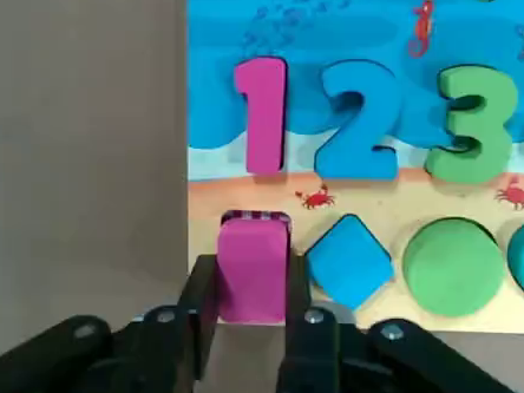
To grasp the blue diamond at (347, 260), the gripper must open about 2.6 centimetres.
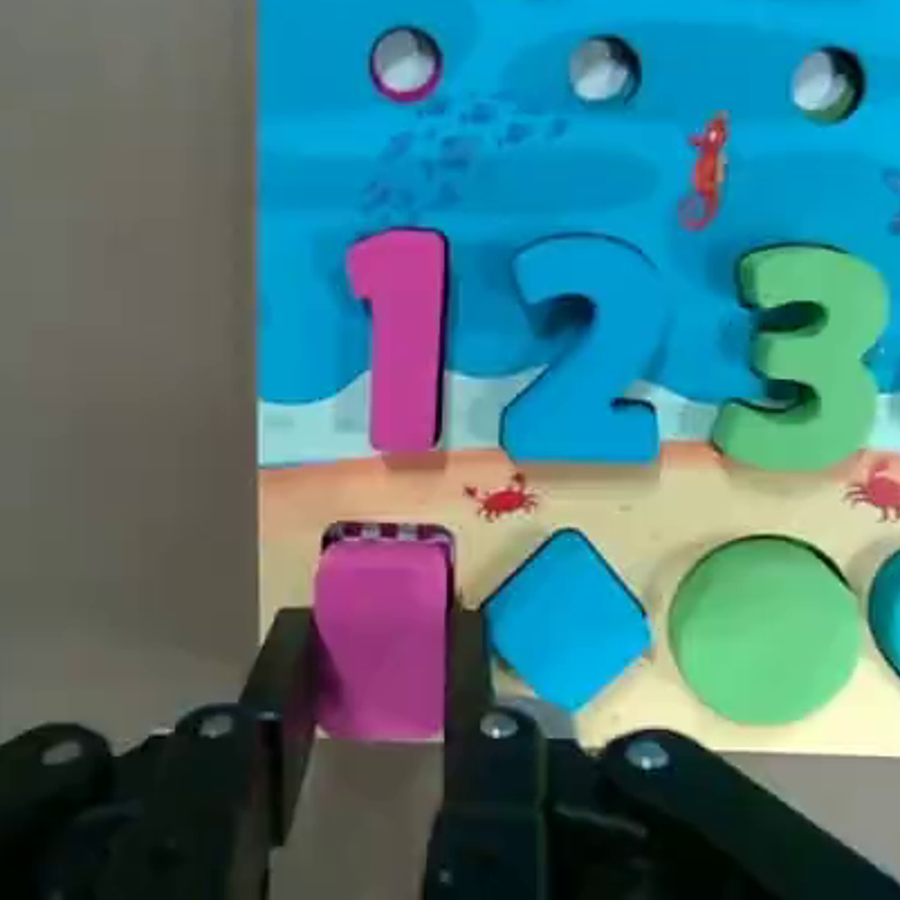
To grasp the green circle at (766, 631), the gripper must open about 3.5 centimetres.
